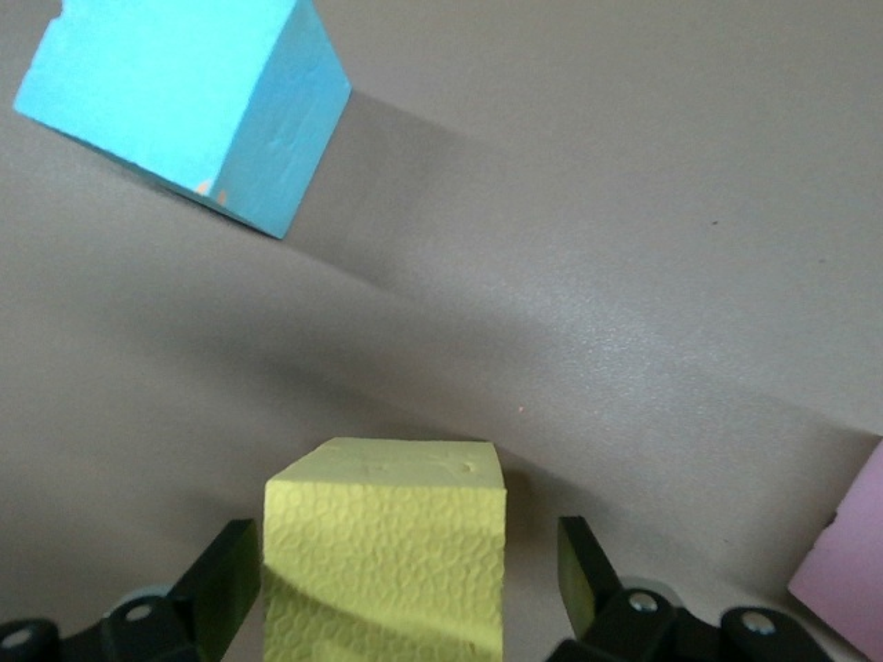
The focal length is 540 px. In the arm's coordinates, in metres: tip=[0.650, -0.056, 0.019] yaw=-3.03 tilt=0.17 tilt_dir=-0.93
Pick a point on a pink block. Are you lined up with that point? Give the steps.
Pink block: at (838, 582)
Where the gripper would land: (409, 527)
Gap right in the image ≈ 0.126 m
Gap up in the image ≈ -0.016 m
Image right, in the arm's axes = (cos(yaw), sin(yaw)) = (cos(-3.03), sin(-3.03)) = (-0.994, -0.111)
Image up, in the arm's axes = (-sin(yaw), cos(yaw)) = (0.111, -0.994)
Move = gap right * image right + gap up * image up = 0.126 * (-0.994, -0.111) + (-0.016) * (0.111, -0.994) = (-0.127, 0.002) m
New position = tip + move = (0.650, -0.056) + (-0.127, 0.002) = (0.523, -0.054) m
Length of the move = sqrt((-0.127)^2 + 0.002^2) = 0.127 m
Lined up (within 0.02 m)? 0.127 >= 0.02, so no
